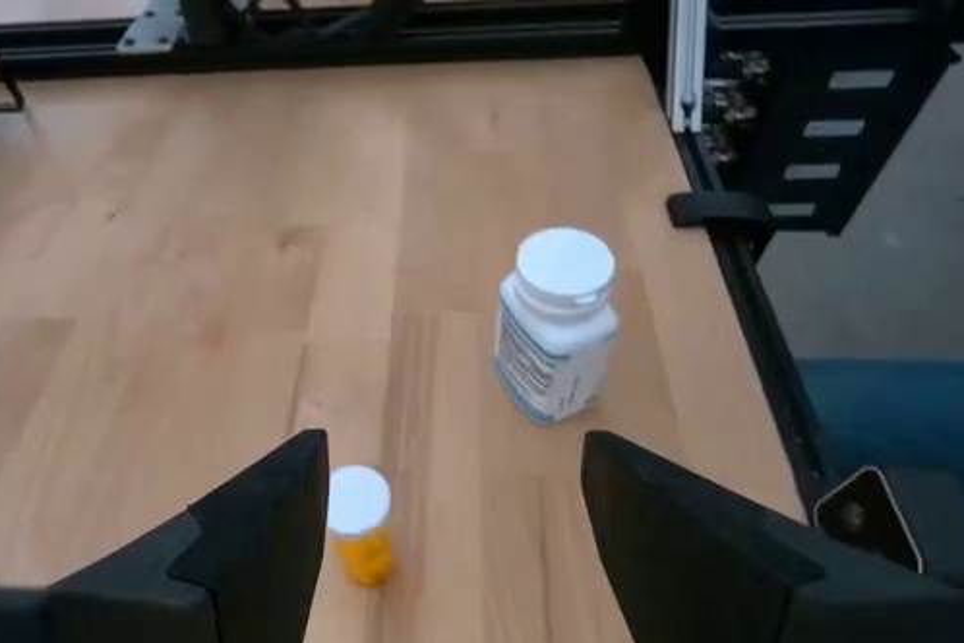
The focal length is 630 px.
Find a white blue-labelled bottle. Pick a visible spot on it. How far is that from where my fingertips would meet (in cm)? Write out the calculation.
Where the fingertips would meet: at (454, 466), depth ≈ 11.0 cm
White blue-labelled bottle: at (556, 328), depth ≈ 25.5 cm
Forward = object depth - fingertip depth = 25.5 - 11.0 = 14.5 cm
Right of the fingertips ≈ 5.5 cm
Down from the fingertips ≈ -3.1 cm
Distance = sqrt(forward^2 + right^2 + down^2) = sqrt(14.5^2 + 5.5^2 + (-3.1)^2) = 15.8 cm
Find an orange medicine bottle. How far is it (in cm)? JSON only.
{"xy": [359, 504], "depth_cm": 21.6}
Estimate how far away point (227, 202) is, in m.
0.426
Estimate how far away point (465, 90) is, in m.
0.491
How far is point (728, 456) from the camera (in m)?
0.283
